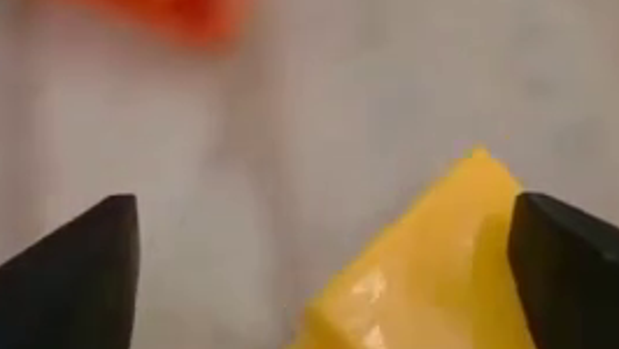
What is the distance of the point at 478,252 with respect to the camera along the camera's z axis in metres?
0.110

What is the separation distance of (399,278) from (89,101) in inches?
2.68

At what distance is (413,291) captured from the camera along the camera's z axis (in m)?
0.106

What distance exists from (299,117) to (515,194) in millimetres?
43

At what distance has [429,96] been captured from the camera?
144 millimetres

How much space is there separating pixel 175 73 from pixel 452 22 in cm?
5.5

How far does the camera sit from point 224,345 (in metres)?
0.127

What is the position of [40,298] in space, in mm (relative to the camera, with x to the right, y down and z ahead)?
(-26, 12, 72)

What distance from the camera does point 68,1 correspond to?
144 mm

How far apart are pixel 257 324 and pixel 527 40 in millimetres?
75

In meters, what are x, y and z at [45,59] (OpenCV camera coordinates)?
(-0.051, -0.022, 0.140)

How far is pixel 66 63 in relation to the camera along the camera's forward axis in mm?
141

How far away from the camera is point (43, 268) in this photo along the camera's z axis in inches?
3.09

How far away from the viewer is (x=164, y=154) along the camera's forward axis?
0.136m

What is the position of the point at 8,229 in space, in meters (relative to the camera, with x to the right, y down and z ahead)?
(-0.053, 0.010, 0.130)

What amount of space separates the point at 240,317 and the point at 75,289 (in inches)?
2.09

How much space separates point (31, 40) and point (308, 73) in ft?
0.178

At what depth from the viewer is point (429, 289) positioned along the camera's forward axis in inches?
4.21
